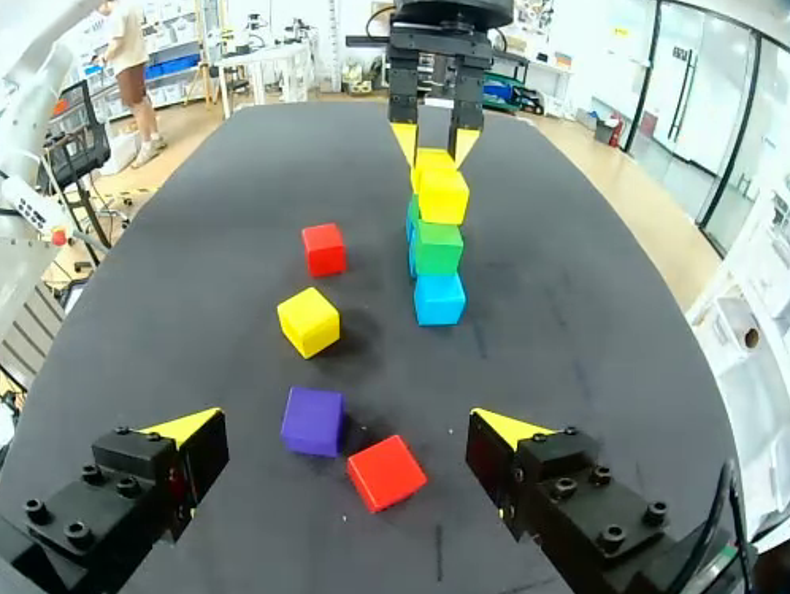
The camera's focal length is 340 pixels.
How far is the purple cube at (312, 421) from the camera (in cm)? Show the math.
Physical span ≈ 3.1 cm
Opposite edges: (283, 418), (342, 426)
Apparent span = √((342 - 283)² + (426 - 418)²) = 60 px
Depth = focal length · physical span / apparent span = 340 · 3.1 / 60 = 17.6 cm
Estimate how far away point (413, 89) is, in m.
0.21
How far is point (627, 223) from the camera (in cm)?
184.1
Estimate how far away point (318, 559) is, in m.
0.14
